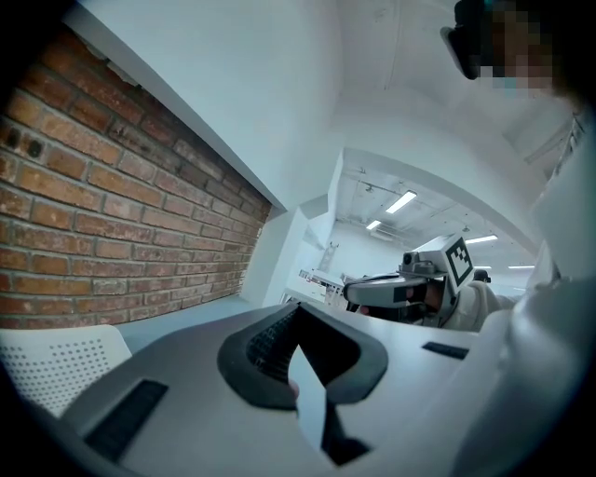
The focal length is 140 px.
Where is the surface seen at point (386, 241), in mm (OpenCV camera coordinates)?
(3554, 258, 5062)

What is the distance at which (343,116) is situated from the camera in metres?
1.096

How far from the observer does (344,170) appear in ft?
9.159

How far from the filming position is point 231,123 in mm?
320

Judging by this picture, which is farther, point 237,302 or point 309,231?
point 309,231

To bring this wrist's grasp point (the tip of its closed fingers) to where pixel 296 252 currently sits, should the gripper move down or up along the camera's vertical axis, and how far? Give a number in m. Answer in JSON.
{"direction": "down", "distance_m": 0.105}

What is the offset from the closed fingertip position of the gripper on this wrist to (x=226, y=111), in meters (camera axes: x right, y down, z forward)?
(-0.201, -0.395, 0.177)

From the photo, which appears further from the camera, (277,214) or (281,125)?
(277,214)

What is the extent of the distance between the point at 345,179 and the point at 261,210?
2884 millimetres

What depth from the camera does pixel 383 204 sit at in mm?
3568

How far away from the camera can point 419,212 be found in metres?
3.103

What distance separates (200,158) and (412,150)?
1494mm

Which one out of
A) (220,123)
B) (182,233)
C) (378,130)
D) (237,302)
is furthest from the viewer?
(378,130)

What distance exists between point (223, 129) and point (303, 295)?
1441mm

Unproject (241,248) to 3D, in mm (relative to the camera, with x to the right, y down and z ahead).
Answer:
(-335, 79, 818)

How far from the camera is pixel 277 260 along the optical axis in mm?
915

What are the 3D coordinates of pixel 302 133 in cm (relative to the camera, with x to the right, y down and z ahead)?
(3.2, -60.9, 73.3)

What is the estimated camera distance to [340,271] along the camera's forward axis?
5.300 meters

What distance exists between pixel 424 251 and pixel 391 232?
5.673 m

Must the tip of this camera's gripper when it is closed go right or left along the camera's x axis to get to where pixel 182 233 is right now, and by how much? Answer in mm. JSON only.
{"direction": "left", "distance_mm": 428}

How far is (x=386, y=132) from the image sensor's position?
97.0 cm

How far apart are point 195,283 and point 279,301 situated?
0.843 m

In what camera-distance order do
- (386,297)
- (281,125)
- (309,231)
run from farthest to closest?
(309,231) → (281,125) → (386,297)

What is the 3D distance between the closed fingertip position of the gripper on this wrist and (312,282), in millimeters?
1985

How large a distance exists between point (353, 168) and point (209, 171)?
2842 millimetres

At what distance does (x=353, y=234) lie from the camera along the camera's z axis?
5373mm

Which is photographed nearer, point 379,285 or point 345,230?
point 379,285
